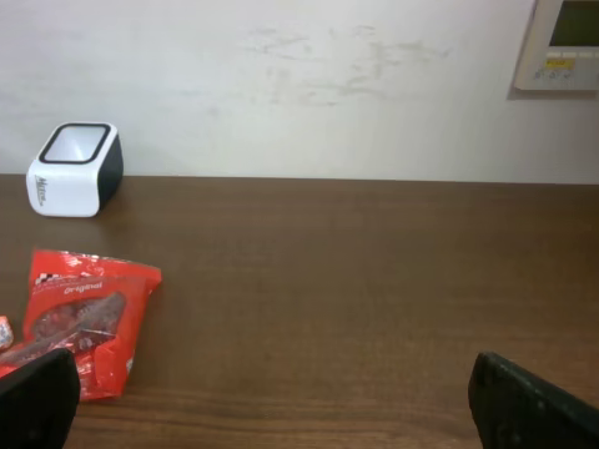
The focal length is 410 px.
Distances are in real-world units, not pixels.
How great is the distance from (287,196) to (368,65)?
211 mm

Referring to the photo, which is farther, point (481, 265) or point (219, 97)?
point (219, 97)

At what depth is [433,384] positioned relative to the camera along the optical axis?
1.004 feet

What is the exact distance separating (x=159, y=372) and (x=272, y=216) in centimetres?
26.6

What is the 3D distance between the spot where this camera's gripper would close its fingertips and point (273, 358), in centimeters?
23.5

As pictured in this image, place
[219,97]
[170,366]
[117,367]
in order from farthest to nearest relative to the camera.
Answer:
1. [219,97]
2. [170,366]
3. [117,367]

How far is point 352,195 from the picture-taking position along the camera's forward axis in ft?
1.948

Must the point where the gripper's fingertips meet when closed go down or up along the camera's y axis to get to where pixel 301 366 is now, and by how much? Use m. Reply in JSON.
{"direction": "down", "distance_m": 0.074}

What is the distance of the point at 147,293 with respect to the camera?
358 mm

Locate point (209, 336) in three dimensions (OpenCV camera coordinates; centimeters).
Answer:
(-7.6, 9.3, 33.4)

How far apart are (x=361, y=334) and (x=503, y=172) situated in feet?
1.435

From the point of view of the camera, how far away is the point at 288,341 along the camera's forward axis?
33.5cm

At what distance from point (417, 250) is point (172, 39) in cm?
41.7

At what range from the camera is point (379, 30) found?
1.766ft

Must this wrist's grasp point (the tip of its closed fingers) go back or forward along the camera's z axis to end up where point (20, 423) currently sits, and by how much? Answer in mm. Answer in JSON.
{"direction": "back", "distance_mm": 24}

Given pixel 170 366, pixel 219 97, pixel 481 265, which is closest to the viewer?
pixel 170 366

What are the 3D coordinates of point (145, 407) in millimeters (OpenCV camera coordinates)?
(-106, 126, 272)

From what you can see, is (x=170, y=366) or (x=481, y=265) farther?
(x=481, y=265)

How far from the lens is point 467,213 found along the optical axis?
557 mm

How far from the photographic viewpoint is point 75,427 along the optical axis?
0.255 m

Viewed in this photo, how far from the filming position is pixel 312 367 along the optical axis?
1.028ft

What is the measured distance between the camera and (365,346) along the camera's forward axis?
0.335 meters

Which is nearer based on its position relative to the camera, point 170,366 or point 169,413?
point 169,413

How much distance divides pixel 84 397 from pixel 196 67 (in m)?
0.439

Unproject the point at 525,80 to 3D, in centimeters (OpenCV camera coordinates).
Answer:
(30.9, -19.7, 57.0)

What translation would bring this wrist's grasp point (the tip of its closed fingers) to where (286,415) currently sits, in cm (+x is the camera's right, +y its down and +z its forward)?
(-0.3, 9.6, 18.0)

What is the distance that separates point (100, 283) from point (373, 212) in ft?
1.151
